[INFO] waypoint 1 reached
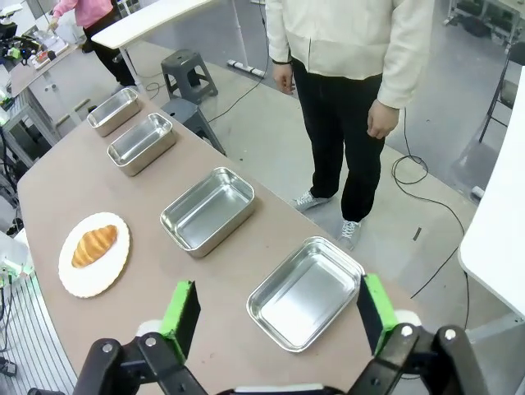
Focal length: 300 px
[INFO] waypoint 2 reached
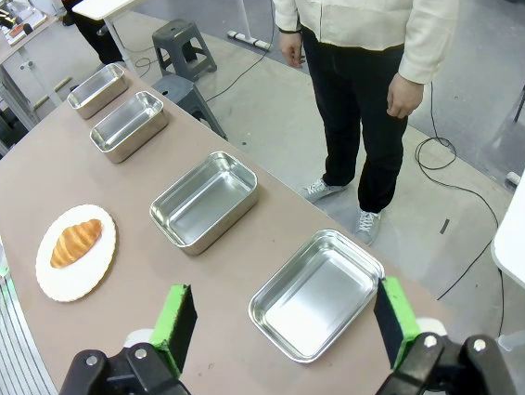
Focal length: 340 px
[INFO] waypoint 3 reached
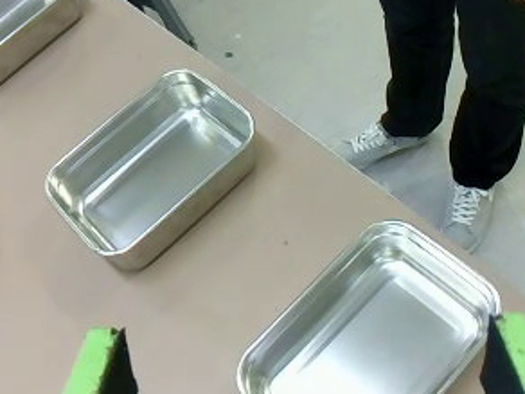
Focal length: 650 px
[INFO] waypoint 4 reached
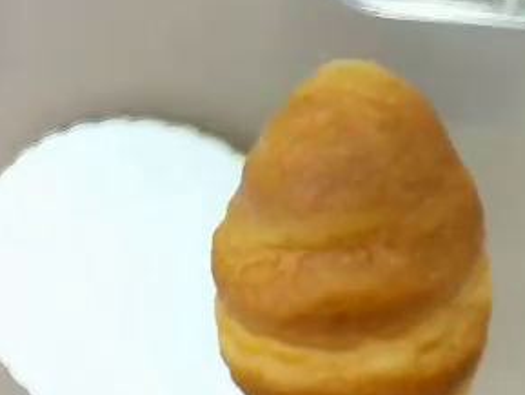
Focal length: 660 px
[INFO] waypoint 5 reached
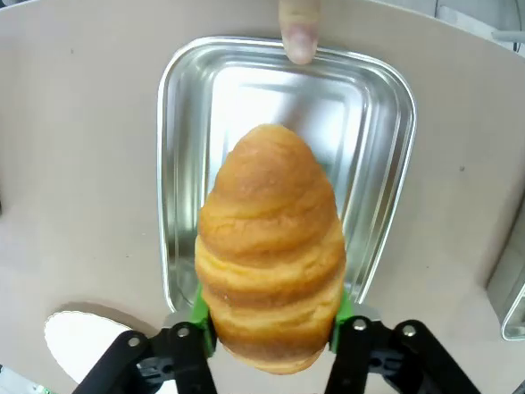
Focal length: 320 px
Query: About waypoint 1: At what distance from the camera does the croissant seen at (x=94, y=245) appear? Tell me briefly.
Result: Roughly 596 millimeters.
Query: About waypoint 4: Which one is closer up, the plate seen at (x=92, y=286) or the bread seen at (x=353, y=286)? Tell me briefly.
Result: The bread is in front.
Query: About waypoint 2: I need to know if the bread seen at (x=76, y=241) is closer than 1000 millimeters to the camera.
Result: Yes
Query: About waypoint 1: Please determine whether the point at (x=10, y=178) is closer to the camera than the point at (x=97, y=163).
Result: No
